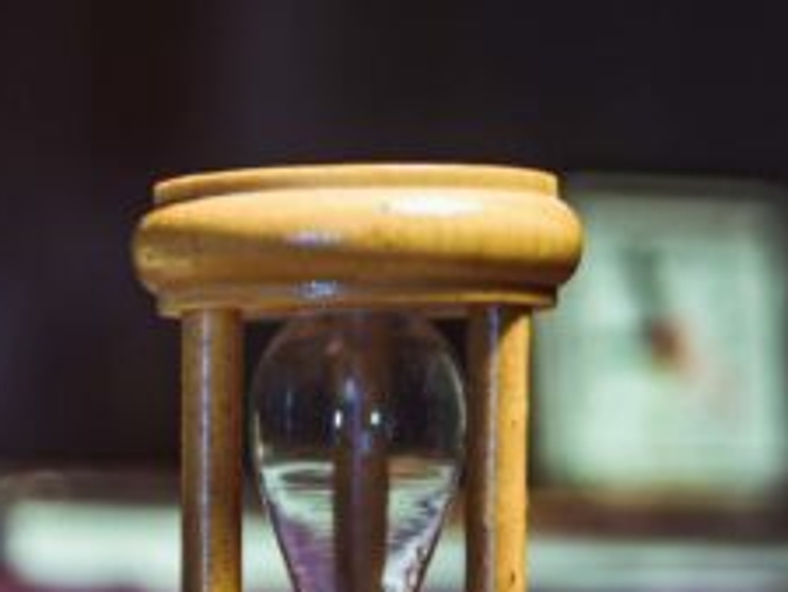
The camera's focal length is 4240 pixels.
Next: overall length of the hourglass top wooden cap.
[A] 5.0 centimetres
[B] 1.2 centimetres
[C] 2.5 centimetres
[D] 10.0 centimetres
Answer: A
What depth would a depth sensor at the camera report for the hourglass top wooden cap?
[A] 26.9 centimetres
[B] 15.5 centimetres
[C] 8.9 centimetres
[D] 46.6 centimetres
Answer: D
